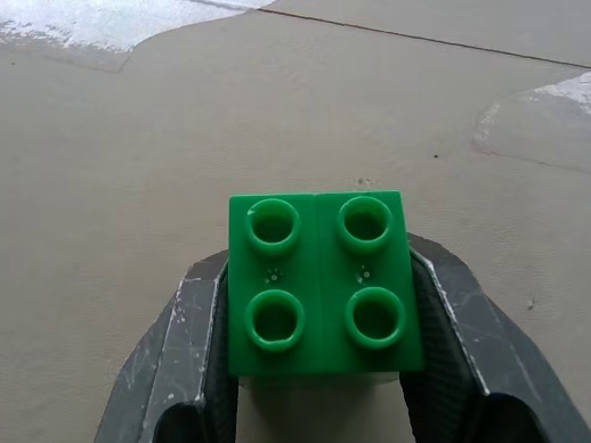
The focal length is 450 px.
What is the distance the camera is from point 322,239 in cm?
7.9

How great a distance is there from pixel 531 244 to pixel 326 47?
0.302 ft

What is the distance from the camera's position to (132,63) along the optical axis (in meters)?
0.153

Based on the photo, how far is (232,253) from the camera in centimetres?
7.8

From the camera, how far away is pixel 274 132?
139mm

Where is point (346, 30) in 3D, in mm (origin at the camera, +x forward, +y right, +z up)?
(163, 18, 69)

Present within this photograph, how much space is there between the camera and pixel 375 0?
171 mm

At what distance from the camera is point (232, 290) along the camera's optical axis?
0.250 ft

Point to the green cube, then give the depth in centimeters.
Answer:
(317, 245), 7.8 centimeters

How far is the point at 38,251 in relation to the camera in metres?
0.115

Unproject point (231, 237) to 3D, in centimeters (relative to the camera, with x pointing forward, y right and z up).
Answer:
(7.9, -1.1, -0.3)

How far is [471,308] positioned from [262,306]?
32 mm

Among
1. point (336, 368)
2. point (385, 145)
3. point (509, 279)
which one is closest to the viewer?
point (336, 368)

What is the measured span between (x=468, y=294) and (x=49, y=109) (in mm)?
137

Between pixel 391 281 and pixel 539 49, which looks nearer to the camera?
pixel 391 281

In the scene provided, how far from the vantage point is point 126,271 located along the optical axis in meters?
0.113

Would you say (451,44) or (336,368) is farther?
(451,44)

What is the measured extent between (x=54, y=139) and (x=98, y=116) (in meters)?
0.015
